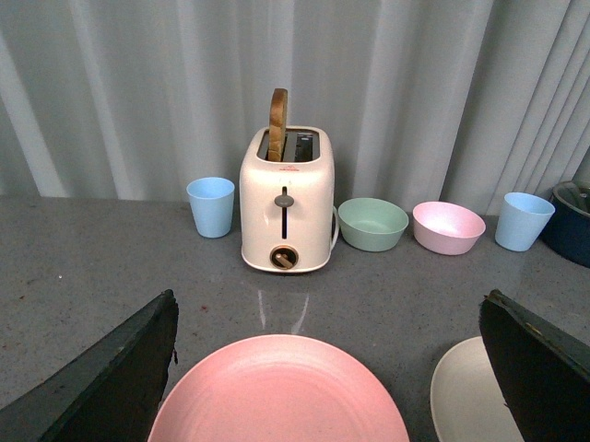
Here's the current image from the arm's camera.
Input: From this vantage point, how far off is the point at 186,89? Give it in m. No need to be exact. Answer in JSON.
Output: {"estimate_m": 0.62}
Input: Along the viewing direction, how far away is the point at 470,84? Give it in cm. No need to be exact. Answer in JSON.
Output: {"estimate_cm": 60}
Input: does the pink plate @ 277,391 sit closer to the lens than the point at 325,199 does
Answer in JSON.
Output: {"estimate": true}
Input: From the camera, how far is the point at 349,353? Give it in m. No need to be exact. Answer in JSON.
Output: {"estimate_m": 0.44}
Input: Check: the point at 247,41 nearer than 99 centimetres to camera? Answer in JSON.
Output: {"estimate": true}
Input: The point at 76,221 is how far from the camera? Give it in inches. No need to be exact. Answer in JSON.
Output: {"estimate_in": 27}
